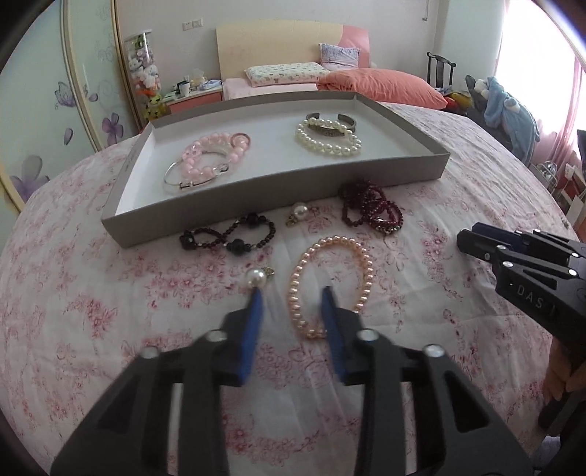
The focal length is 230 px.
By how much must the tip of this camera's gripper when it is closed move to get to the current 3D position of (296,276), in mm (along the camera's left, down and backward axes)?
(-3, -11, -7)

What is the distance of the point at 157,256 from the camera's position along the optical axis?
0.146 meters

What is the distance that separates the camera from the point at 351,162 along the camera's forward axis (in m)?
0.155

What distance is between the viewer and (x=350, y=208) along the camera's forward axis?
0.569 ft

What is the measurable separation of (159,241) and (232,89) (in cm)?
167.7

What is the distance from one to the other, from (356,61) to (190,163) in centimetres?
229.1

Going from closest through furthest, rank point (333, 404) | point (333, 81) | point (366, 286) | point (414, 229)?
point (333, 404) < point (366, 286) < point (414, 229) < point (333, 81)

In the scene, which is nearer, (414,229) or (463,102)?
(414,229)

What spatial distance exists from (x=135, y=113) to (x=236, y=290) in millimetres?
2308

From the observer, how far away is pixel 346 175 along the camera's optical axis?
164 millimetres

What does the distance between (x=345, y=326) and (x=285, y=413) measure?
0.058 meters

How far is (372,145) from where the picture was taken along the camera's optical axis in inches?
9.46

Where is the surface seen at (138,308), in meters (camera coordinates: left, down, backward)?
(0.102, 0.046, -0.119)

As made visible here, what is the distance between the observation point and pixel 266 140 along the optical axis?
244mm

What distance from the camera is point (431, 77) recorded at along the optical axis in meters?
1.611

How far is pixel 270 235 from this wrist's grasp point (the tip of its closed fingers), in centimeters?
4.5

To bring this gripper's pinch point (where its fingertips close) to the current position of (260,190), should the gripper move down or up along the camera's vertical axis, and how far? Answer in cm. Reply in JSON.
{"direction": "up", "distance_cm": 6.8}

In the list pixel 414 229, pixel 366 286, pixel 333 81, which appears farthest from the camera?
pixel 333 81

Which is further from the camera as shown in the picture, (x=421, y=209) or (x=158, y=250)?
(x=421, y=209)

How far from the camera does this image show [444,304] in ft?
0.399

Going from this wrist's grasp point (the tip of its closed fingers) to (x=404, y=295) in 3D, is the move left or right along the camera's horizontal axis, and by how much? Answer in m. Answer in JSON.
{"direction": "right", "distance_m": 0.072}

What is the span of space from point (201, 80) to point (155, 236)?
6.569 feet

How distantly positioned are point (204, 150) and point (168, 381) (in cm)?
23.1

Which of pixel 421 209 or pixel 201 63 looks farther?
pixel 201 63

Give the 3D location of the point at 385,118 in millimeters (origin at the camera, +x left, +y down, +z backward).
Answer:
(-130, -169, -263)

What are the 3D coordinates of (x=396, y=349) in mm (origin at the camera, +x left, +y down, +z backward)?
(-37, 39, -67)

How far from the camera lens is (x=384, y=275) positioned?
0.138 meters
